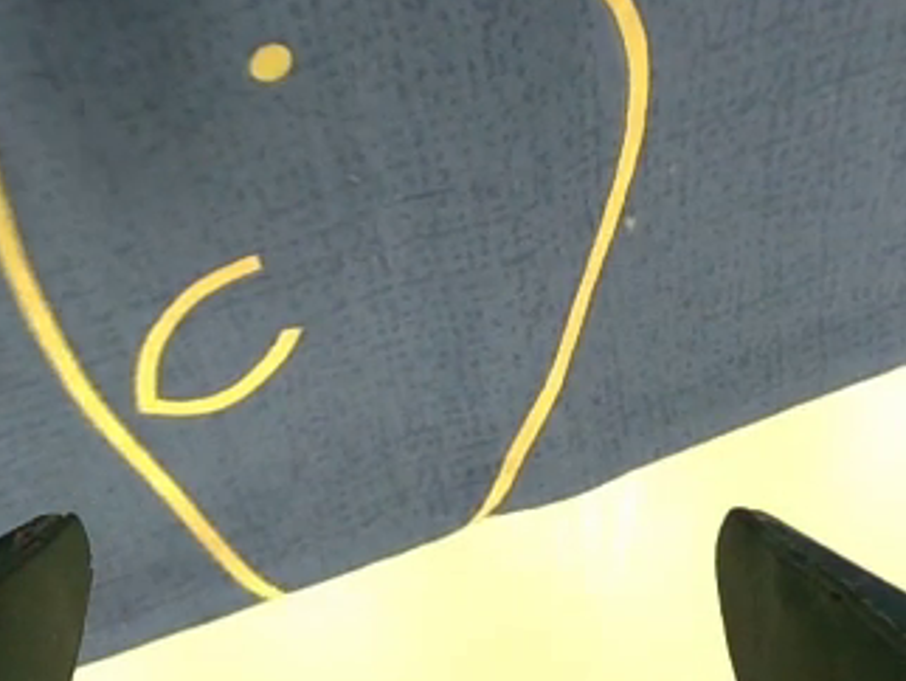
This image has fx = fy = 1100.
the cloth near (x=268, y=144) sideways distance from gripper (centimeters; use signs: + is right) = -2.1
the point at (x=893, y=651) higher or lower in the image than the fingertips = lower
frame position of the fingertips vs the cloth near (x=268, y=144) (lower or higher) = lower
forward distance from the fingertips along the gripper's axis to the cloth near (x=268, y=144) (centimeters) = 6.4
